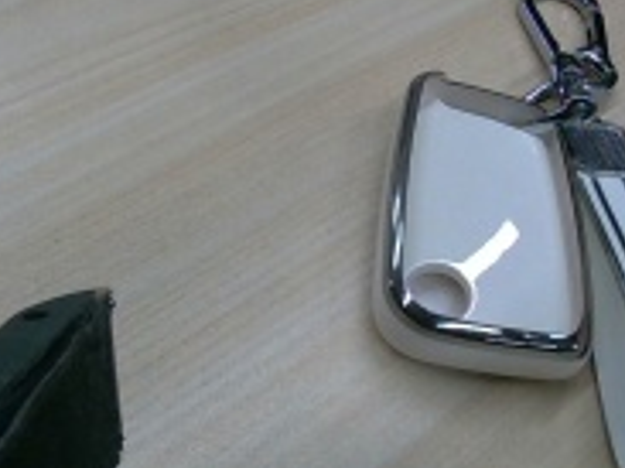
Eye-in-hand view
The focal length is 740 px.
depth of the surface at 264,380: 13.6 centimeters.
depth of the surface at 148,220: 15.5 centimeters.
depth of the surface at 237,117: 17.4 centimeters.
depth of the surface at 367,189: 16.5 centimeters.
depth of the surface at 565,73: 18.2 centimeters.
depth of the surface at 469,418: 13.5 centimeters.
